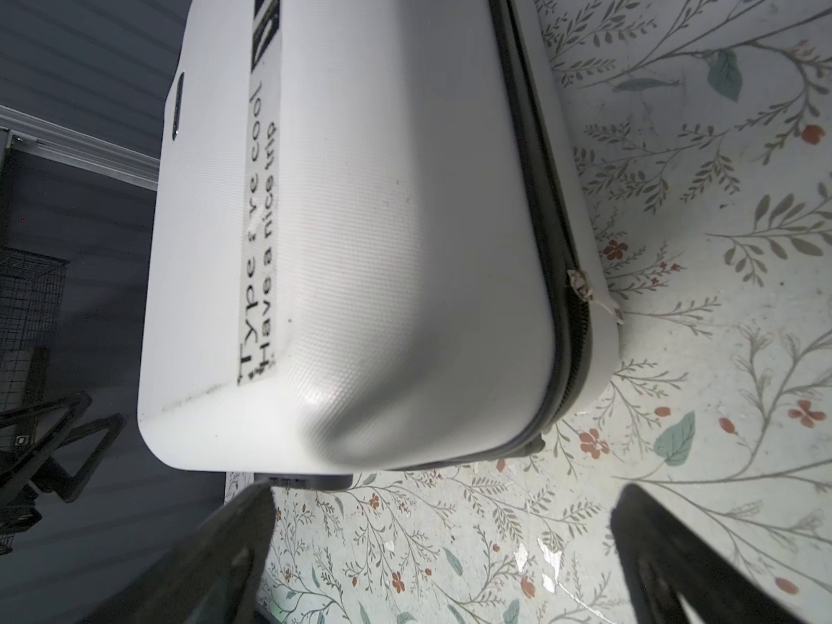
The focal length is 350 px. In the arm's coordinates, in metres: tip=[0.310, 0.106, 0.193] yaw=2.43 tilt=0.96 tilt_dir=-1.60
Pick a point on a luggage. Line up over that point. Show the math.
Luggage: at (384, 310)
Going straight down, the gripper lands at: (628, 435)
Offset right in the picture ≈ -0.003 m
Offset up in the picture ≈ 0.048 m
Picture right, in the arm's axes = (cos(yaw), sin(yaw)) = (cos(2.43), sin(2.43)) = (-0.757, 0.653)
Picture up, in the arm's axes = (-sin(yaw), cos(yaw)) = (-0.653, -0.757)
Move = offset right × picture right + offset up × picture up = -0.003 × (-0.757, 0.653) + 0.048 × (-0.653, -0.757) = (-0.029, -0.038) m
Goal = tip + move = (0.310, 0.106) + (-0.029, -0.038) = (0.281, 0.068) m
Length of the move = √((-0.029)² + (-0.038)²) = 0.048 m
Lined up before moving (within 0.02 m)? 0.048 ≥ 0.02, so no
